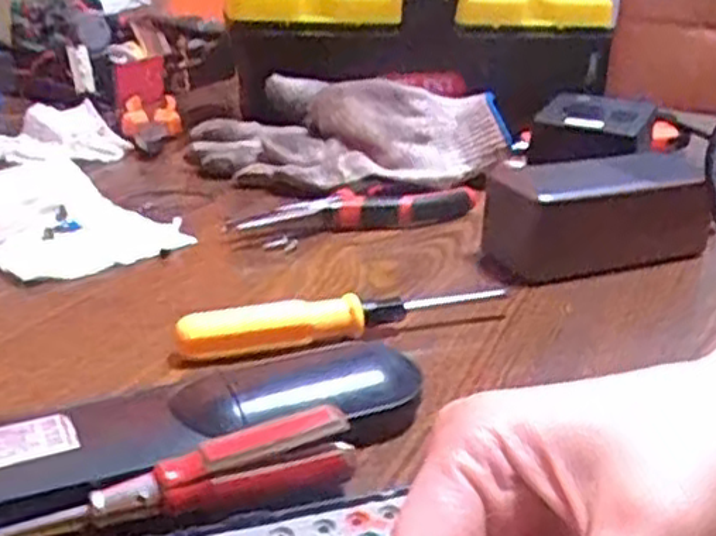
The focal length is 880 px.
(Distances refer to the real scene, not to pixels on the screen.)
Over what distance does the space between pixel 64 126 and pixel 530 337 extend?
0.421 m

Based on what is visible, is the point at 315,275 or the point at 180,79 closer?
the point at 315,275

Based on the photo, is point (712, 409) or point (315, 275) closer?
point (712, 409)

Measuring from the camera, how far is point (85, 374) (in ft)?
1.229

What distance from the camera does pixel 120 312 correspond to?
430 mm

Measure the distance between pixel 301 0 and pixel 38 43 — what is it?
0.324 metres

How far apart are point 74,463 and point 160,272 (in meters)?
0.197

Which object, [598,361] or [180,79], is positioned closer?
[598,361]

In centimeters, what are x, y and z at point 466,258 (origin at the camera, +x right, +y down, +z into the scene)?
(6.2, -0.5, 50.3)

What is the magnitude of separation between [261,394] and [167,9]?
26.19 inches

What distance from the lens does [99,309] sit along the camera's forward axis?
43.2 centimetres

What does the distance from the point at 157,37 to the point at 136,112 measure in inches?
6.17

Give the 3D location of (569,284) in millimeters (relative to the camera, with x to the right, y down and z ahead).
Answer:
(114, 9, 472)

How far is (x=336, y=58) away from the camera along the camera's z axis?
61.5 cm

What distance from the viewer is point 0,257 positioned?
476mm

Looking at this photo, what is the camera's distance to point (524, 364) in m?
0.394

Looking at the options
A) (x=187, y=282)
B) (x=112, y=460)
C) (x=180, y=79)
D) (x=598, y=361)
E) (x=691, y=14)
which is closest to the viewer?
(x=112, y=460)

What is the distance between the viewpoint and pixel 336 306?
1.310 ft

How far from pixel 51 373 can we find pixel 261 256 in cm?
15.9

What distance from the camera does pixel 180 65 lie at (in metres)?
0.779

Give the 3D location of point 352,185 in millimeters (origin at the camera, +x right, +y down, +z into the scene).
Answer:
(-4, -53, 567)

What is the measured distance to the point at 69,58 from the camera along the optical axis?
75.0cm

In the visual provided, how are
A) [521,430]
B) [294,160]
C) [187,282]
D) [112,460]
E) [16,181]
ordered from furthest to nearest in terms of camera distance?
[294,160]
[16,181]
[187,282]
[112,460]
[521,430]
